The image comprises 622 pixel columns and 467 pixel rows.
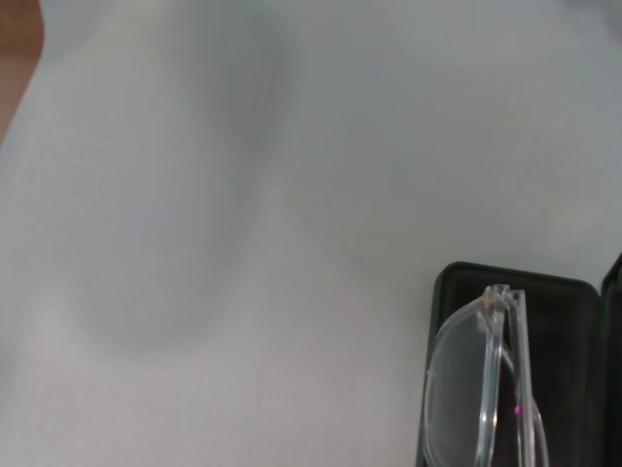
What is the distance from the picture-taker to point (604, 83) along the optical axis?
0.29 m

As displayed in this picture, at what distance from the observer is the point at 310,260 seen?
0.26 m

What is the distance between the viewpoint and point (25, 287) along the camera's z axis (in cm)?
25.6

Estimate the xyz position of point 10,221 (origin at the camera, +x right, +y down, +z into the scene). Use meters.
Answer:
(-0.136, -0.006, 0.264)

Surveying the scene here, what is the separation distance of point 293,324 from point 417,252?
0.07 m

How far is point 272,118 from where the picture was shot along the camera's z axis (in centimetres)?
28.4

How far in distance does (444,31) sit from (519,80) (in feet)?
0.15

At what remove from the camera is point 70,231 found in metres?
0.26

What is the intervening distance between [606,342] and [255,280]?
146mm

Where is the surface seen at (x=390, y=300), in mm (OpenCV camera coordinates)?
(32, 29, 259)

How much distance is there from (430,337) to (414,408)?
30 millimetres

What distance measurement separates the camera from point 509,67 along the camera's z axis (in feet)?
0.96

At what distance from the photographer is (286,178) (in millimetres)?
275

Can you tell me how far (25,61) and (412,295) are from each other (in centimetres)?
21.7

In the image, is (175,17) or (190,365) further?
(175,17)

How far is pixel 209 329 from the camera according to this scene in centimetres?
25.4

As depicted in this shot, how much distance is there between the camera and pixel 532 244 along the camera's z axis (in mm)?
267

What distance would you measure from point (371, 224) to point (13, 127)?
0.17 m

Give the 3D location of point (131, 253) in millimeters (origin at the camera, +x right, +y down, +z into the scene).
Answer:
(-82, 8, 262)
